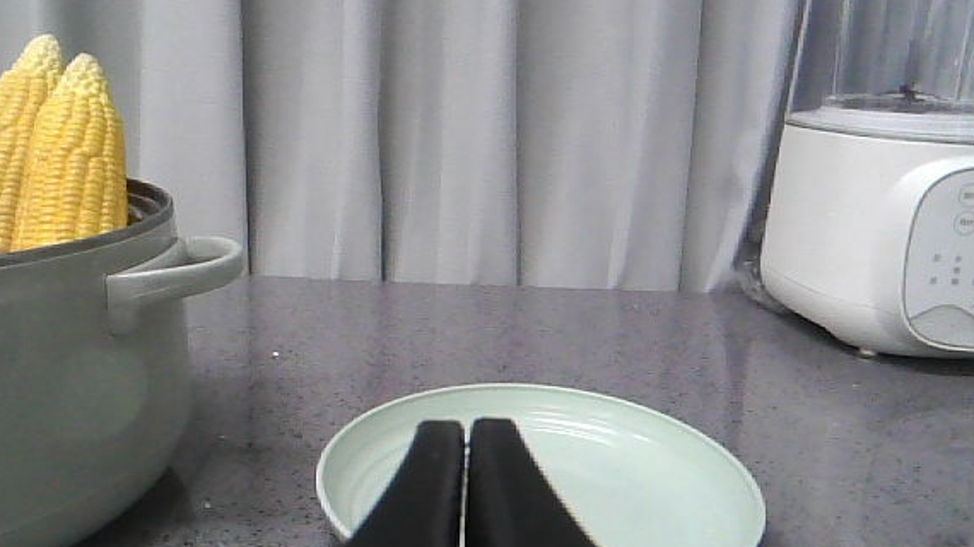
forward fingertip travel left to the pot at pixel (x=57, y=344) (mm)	179
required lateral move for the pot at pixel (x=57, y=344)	left
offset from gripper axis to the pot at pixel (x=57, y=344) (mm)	left by 147 and down by 65
